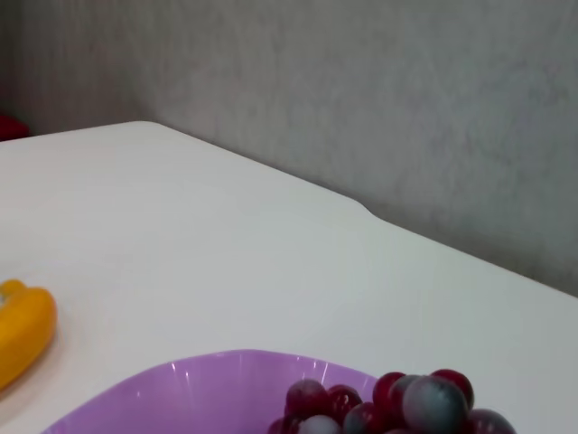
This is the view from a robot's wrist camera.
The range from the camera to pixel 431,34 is fifty-five centimetres.
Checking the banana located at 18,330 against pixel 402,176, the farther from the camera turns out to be pixel 402,176.
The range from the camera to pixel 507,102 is fifty-two centimetres.
